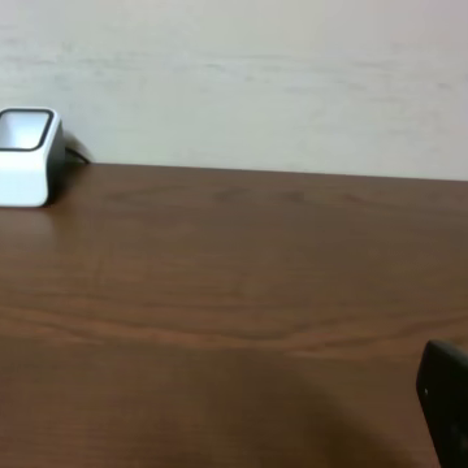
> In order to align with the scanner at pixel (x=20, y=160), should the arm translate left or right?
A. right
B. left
B
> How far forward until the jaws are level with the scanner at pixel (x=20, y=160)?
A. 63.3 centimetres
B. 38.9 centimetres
B
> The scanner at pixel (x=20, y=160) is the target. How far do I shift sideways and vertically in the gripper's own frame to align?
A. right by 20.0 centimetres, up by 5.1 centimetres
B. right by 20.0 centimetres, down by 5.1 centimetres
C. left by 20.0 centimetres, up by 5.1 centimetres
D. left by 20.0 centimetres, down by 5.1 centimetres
D
